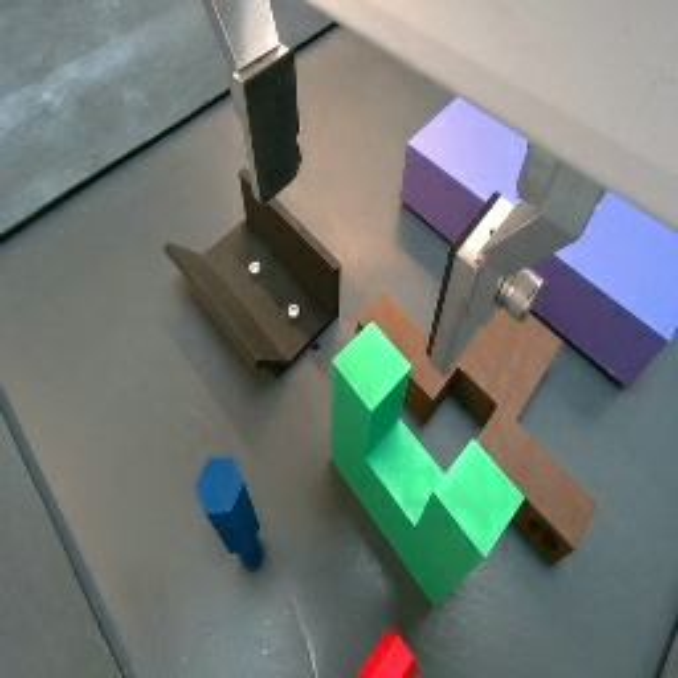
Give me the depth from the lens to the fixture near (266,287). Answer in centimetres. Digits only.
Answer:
35.8
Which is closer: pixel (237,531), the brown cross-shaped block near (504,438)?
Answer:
pixel (237,531)
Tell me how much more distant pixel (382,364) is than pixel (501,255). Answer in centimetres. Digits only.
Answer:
11.6
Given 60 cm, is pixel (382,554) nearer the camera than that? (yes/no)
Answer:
yes
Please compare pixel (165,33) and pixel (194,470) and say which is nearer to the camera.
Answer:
pixel (194,470)
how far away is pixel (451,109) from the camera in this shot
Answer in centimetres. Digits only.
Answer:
39.1
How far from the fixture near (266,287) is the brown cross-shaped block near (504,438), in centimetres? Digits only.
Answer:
20.8
